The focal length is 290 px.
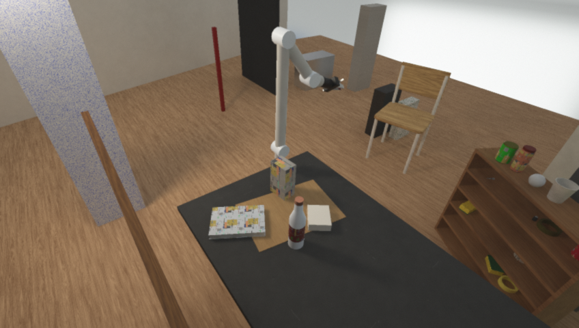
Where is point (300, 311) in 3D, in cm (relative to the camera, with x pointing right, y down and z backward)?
(3.3, 46.0, -89.9)

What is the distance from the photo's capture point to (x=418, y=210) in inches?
90.69

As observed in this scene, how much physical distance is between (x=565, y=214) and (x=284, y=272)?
52.07 inches

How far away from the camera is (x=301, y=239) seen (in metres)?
1.052

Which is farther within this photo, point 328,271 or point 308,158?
point 308,158

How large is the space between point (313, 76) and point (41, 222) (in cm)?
220.7

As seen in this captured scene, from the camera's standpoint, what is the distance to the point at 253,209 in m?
1.199

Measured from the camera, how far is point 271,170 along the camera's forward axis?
1254mm

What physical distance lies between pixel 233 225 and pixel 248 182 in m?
0.290

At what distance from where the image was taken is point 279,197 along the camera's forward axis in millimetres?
1296

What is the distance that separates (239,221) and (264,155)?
5.582 feet

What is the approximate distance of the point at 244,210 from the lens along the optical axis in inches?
46.89

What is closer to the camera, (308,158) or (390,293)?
(390,293)

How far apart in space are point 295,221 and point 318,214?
0.672 ft

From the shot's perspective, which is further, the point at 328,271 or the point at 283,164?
the point at 283,164

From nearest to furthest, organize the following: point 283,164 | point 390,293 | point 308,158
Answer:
1. point 390,293
2. point 283,164
3. point 308,158

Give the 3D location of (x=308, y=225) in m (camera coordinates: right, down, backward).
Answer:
(0.075, 0.244, -1.148)

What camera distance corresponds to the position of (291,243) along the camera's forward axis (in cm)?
106.8

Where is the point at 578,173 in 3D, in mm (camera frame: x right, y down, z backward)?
(1466, 50, -1457)

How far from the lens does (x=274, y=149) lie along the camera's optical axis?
1.373 meters

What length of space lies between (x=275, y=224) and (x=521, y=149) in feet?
4.417

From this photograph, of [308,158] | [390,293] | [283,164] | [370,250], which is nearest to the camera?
[390,293]

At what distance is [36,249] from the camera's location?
6.171 feet
